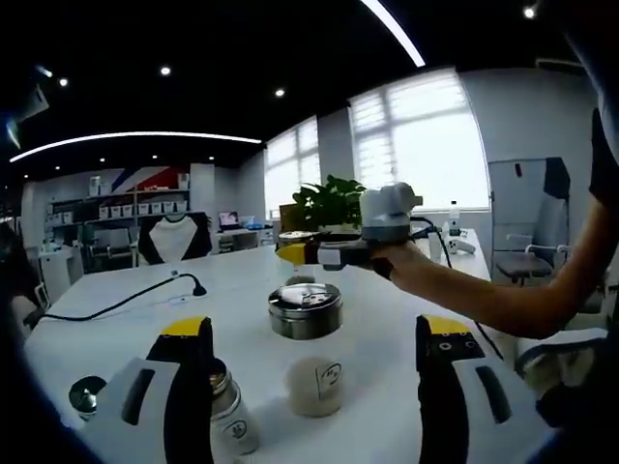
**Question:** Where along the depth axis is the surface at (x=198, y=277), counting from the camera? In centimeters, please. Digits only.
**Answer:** 58.7

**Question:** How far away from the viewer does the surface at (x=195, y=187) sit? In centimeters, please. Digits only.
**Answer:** 432.4

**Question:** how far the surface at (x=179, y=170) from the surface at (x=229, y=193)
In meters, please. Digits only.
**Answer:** 1.548

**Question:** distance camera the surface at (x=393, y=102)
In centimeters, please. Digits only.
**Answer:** 214.6

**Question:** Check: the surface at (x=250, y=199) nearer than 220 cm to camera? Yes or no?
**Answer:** no

